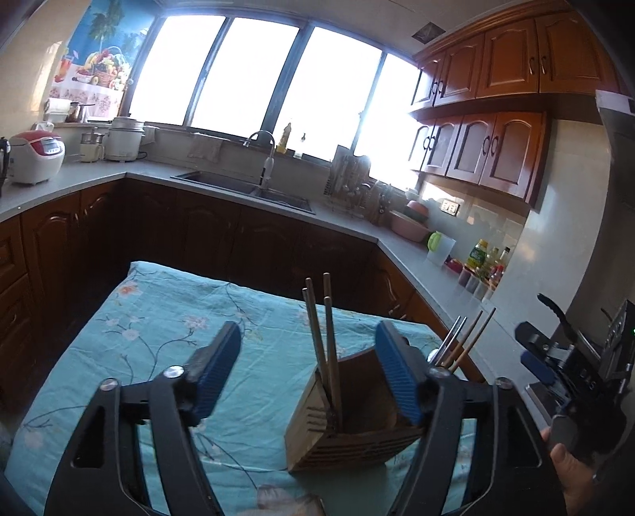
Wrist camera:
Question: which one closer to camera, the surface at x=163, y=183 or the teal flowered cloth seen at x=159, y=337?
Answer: the teal flowered cloth seen at x=159, y=337

